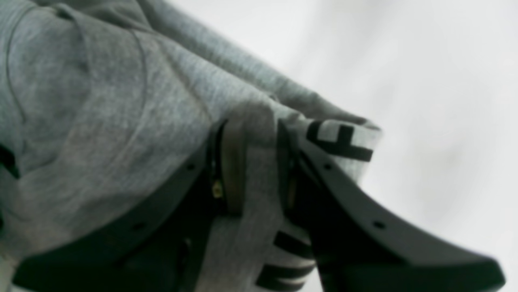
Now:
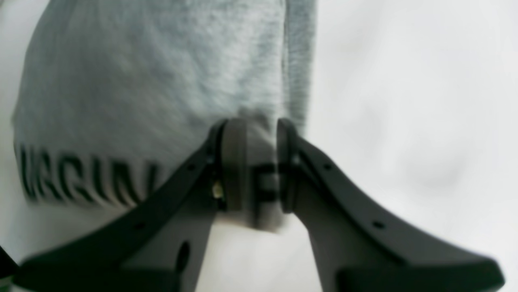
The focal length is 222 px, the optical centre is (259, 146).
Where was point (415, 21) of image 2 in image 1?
[312, 86]
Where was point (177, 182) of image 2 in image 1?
on the gripper
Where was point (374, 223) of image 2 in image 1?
on the gripper
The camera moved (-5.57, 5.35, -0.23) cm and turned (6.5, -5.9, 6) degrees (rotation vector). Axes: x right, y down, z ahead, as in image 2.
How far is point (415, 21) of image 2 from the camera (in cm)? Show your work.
Same point in image 1: (312, 86)
Lens distortion: small
Without the rotation = (312, 86) rotated by (-6.5, 5.9, -6) degrees = (330, 105)
Shift in x = 330 − 415 = -85 px
Pixels from centre = 330 − 259 = 71 px
Depth = (focal length × move right − pixels from centre × move ahead) / shift = (222 × (-5.57) − 71 × (-0.23)) / (-85) = (-1236.54 − (-16.33)) / (-85) = -1220.21 / (-85) = 14.4 cm
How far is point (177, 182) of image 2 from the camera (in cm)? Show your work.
Same point in image 1: it moves with the camera, so can't triangulate
Estimated depth ≈ 7.3 cm
